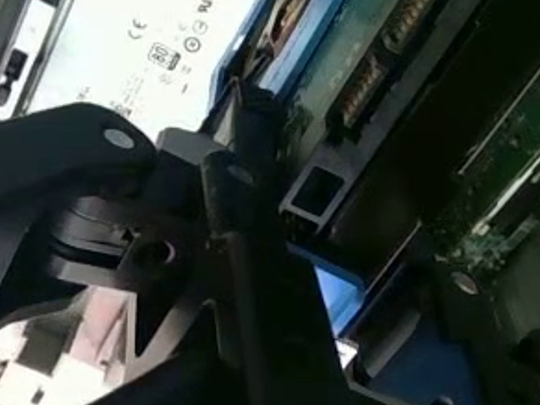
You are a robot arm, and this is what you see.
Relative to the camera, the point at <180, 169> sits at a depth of 12 centimetres.
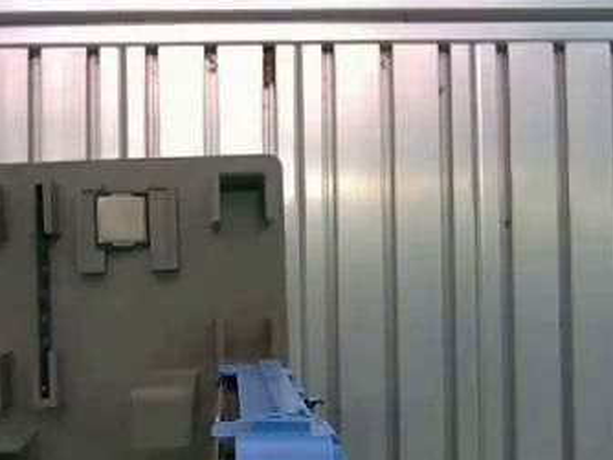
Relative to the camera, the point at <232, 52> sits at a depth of 50 centimetres.
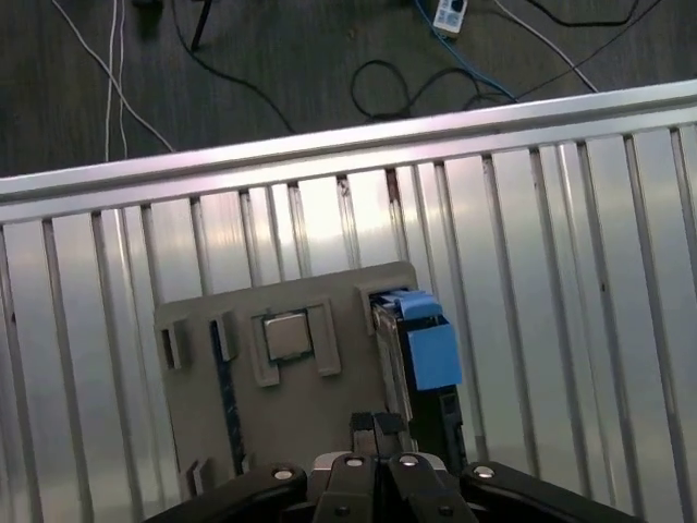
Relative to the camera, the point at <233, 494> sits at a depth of 10 centimetres.
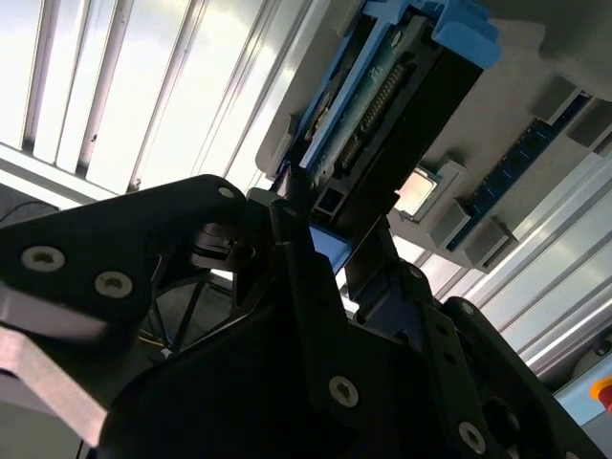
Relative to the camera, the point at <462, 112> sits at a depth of 25 centimetres.
